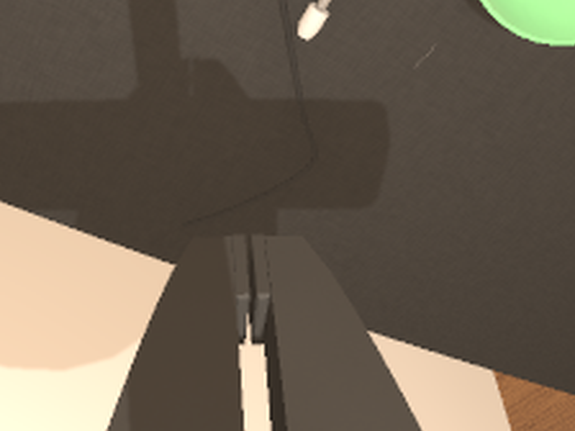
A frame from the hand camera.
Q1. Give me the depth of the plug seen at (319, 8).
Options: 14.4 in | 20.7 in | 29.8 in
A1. 14.4 in

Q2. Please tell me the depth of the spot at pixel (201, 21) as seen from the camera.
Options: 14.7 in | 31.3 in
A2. 14.7 in

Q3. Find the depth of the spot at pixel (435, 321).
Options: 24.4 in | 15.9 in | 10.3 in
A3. 24.4 in

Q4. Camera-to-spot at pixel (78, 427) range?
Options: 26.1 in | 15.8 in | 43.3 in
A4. 26.1 in

